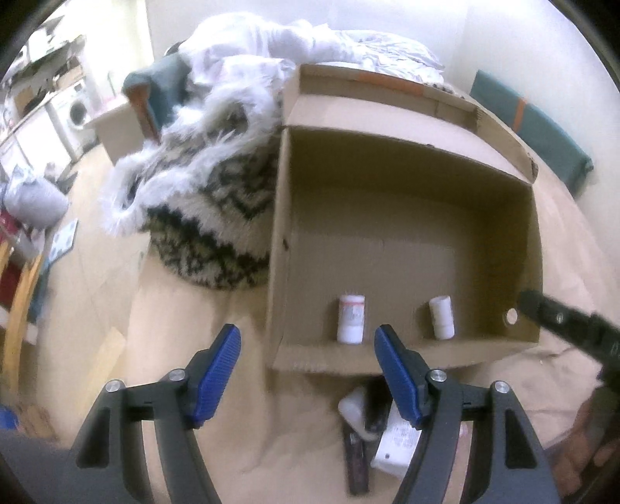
**Question:** From the camera's point of view, is the plain white bottle seen at <442, 317> more than 40 cm away? (Y/N)
Don't guess: give none if it isn't shown.
**Answer:** N

**Question:** How far into the scene is the spot at <245, 159>, counting from the camera? Use centimeters. Leave out the unit.
**Answer:** 22.7

**Question:** Do you see an open cardboard box anywhere? (Y/N)
**Answer:** Y

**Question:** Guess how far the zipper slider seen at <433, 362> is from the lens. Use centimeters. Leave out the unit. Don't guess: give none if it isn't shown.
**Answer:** none

**Question:** Give me the depth of the furry patterned cushion. Use centimeters. Leave out the unit. Don't guess: give none if it isn't shown.
**Answer:** 22.8

